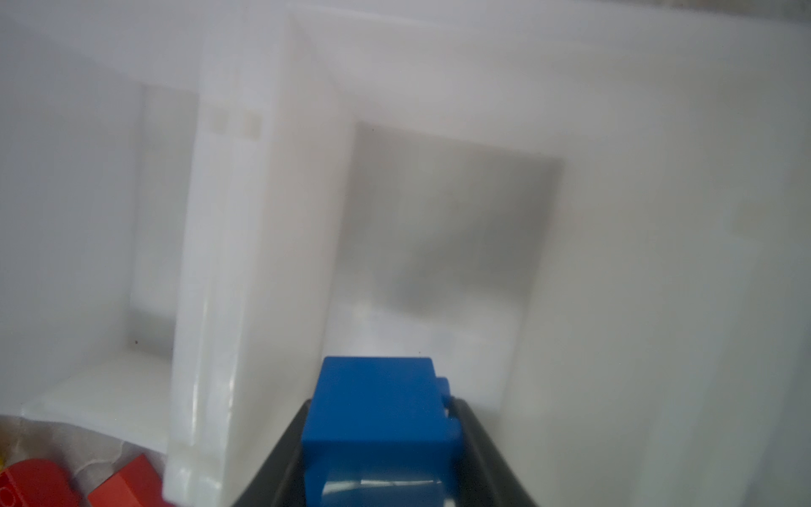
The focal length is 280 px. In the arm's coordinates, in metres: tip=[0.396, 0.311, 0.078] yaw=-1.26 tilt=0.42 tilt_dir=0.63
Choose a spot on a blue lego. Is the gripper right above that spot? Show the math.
Blue lego: pixel (381, 437)
Where the gripper would land: (382, 415)
Error right in the picture: about 0.003 m
Error up in the picture: about 0.009 m (as if seen from straight overhead; perspective puts the point's pixel below the landing spot)
Picture right, in the arm's axes = (cos(yaw), sin(yaw)) = (cos(-1.26), sin(-1.26)) = (0.306, -0.952)
Picture up, in the arm's axes = (-sin(yaw), cos(yaw)) = (0.952, 0.306)
Move = error right * picture right + error up * picture up = 0.003 * (0.306, -0.952) + 0.009 * (0.952, 0.306) = (0.009, 0.000) m
Goal = tip + move = (0.396, 0.311) + (0.009, 0.000) = (0.405, 0.311) m
Distance to move = sqrt(0.009^2 + 0.000^2) = 0.009 m
Lined up (within 0.02 m)? 0.009 < 0.02, so yes
